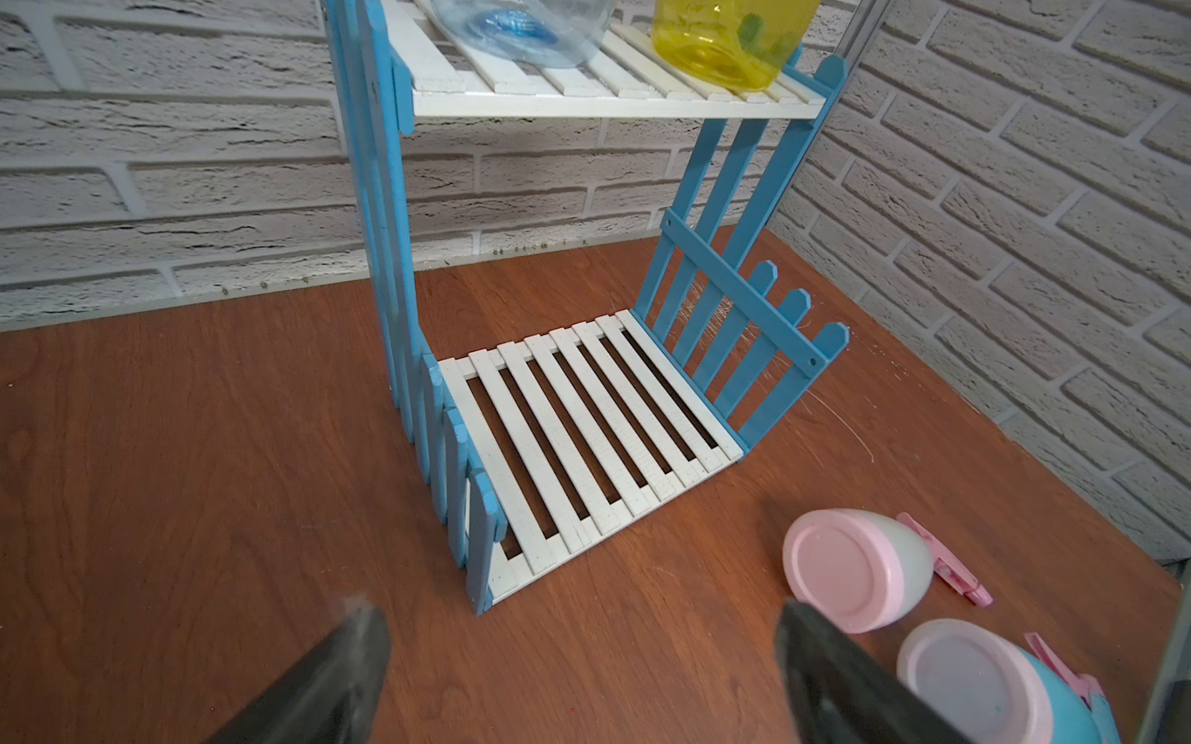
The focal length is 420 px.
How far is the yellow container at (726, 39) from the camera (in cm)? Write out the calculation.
Actual size ≈ 8.2 cm
Edges: (654, 44), (797, 44)
Size in the image = 797 − 654 = 143 px
Depth = focal length × actual size / size in the image = 420 × 8.2 / 143 = 24.1 cm
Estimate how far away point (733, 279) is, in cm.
37.9
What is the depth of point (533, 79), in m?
0.18
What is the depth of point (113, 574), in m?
0.27
